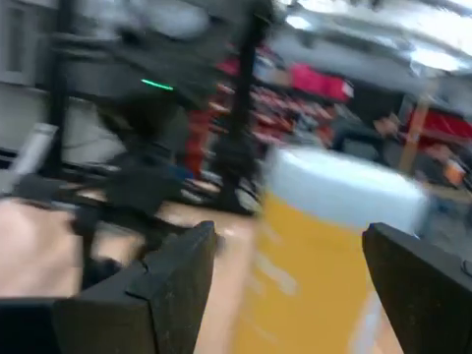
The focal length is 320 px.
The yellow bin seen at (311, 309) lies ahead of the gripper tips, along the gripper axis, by 6.2 cm.
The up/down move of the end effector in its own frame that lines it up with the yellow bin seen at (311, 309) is 9.0 cm down.
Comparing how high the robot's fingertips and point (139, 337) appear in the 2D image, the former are higher.
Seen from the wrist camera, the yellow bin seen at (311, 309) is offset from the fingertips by 2.3 cm right.
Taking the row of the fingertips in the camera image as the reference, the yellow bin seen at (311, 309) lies below it.
